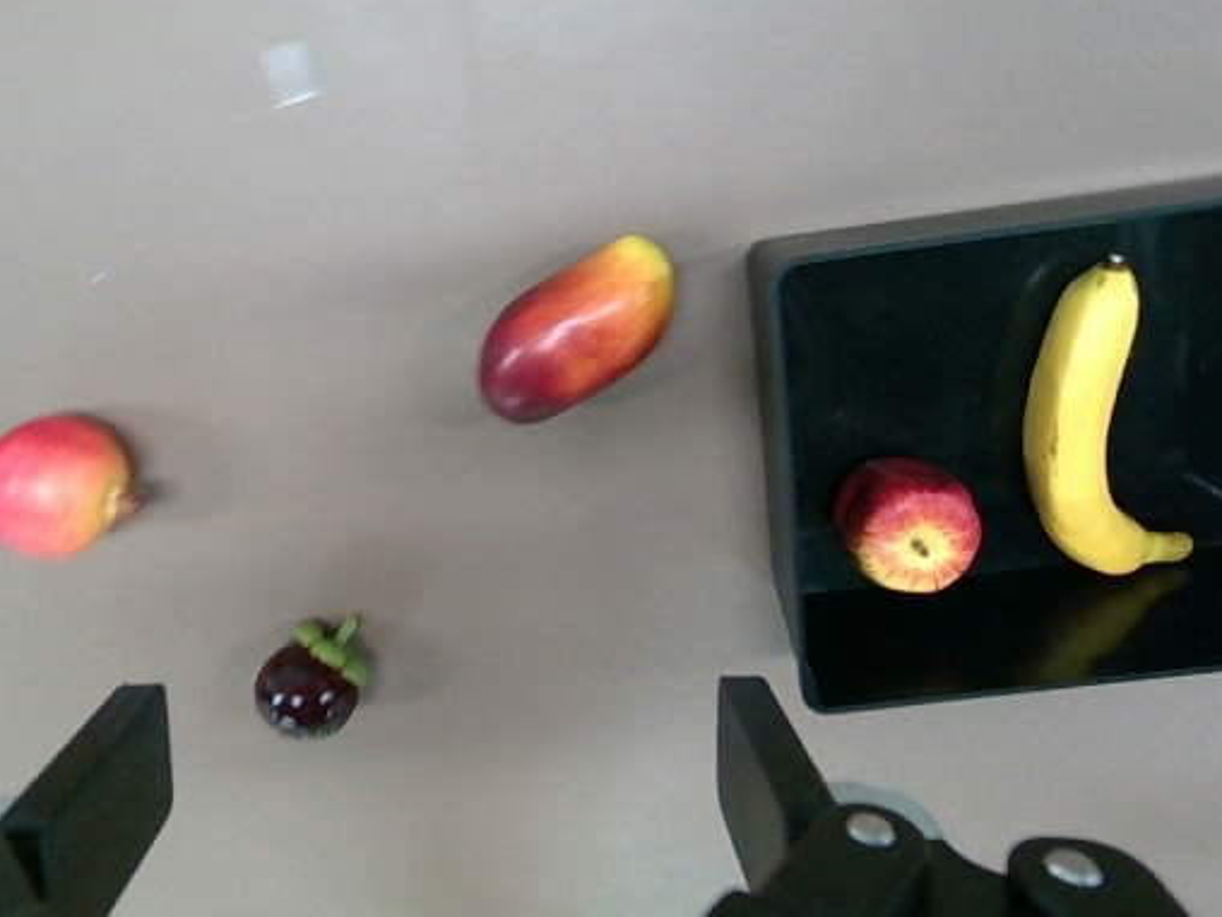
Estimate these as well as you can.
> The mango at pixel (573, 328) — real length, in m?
0.117
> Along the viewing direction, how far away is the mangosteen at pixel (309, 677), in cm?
54.2
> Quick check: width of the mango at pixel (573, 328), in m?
0.063
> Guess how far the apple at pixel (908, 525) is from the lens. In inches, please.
19.2
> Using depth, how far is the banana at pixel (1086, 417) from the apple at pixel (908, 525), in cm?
11.6
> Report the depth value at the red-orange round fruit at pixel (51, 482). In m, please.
0.496
